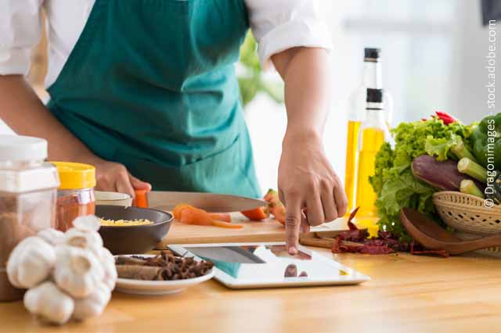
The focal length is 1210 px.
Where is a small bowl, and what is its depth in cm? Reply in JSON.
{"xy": [135, 232], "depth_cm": 156.4}
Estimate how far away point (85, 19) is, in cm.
201.7
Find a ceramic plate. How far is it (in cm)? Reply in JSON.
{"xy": [158, 284], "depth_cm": 140.2}
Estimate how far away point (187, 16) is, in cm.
199.6
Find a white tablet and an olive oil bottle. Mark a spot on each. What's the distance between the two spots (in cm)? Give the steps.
White tablet: at (269, 266), depth ≈ 156.1 cm
Olive oil bottle: at (360, 116), depth ≈ 205.1 cm
Difference across the image ≈ 26.7 cm
Depth difference = 205.1 − 156.1 = 49.0 cm
Total distance = √(difference across the image² + depth difference²) = √(26.7² + 49.0²) = 55.8 cm
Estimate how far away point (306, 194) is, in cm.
162.2
